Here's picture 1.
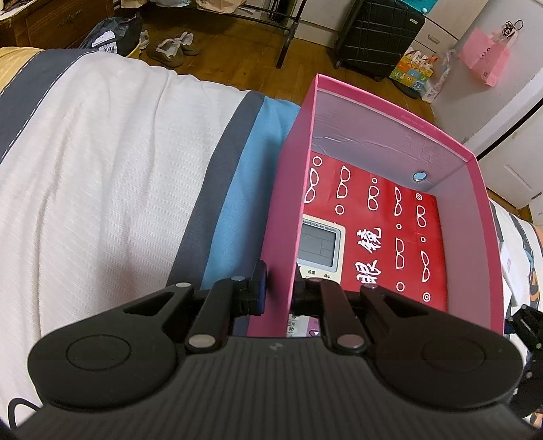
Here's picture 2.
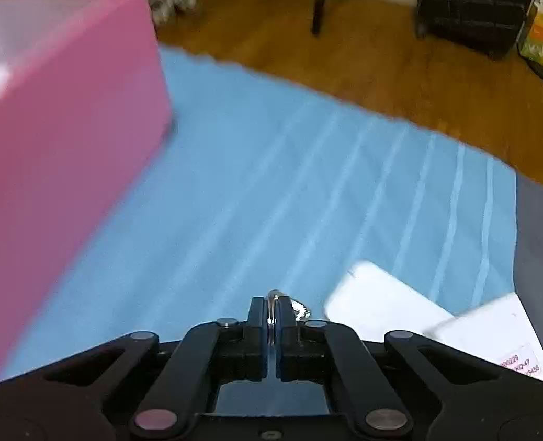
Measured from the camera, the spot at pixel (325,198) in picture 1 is 9.7 inches away.
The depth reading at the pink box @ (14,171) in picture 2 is 5.3 inches.
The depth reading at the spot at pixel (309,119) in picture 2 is 10.7 inches.
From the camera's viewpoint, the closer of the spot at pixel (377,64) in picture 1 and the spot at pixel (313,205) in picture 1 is the spot at pixel (313,205) in picture 1.
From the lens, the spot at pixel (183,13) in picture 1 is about 44.1 inches away.
